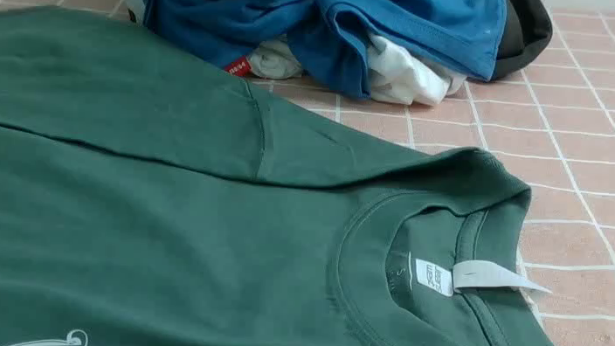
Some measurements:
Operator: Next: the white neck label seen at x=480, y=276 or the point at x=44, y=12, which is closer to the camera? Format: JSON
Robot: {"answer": "white neck label seen at x=480, y=276"}
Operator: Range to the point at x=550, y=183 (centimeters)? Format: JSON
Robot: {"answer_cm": 46.7}
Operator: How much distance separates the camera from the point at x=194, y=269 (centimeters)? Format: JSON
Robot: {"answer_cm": 37.5}
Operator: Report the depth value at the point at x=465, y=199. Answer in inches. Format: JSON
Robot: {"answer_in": 17.5}
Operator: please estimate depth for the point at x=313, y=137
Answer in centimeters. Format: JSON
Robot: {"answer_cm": 49.5}
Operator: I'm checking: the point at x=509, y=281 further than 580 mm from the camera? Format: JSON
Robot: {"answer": false}
